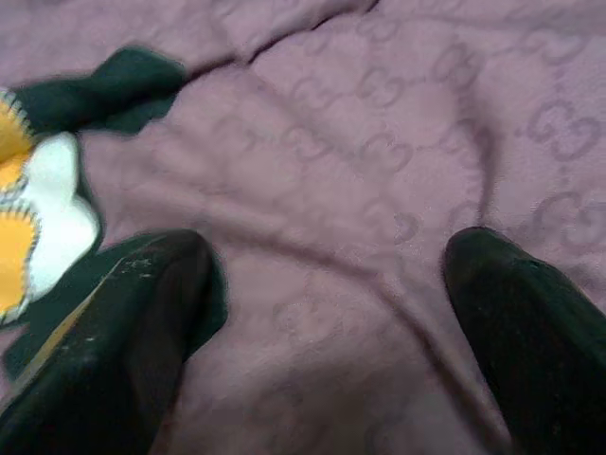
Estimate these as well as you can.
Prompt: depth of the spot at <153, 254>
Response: 7.7cm

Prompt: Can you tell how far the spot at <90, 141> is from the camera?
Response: 12.3cm

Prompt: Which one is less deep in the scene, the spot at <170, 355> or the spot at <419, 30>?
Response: the spot at <170, 355>

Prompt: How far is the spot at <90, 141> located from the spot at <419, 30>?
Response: 11.1cm

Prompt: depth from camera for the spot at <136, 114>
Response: 12.3cm

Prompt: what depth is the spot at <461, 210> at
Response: 10.2cm

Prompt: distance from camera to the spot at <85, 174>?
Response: 11.9cm

